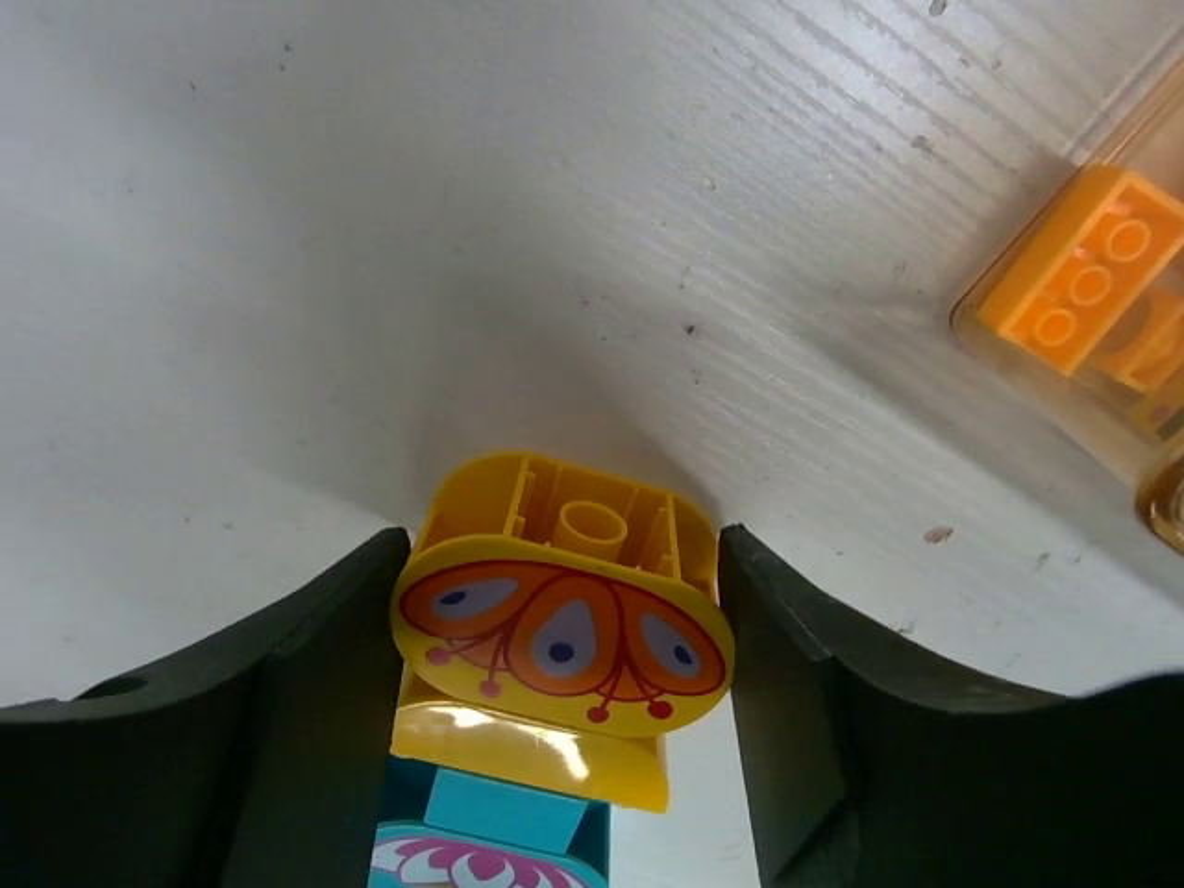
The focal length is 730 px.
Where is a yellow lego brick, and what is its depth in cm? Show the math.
Position in the image: (1112, 232)
Opposite edges: (1039, 230), (1133, 302)
Apparent size = √((1133 - 1039)² + (302 - 230)²) = 118 px
Physical size ≈ 1.9 cm
Distance = focal length × physical size / apparent size = 730 × 1.9 / 118 = 11.8 cm
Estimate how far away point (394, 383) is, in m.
0.141
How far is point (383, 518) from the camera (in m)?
0.156
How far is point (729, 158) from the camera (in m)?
0.121
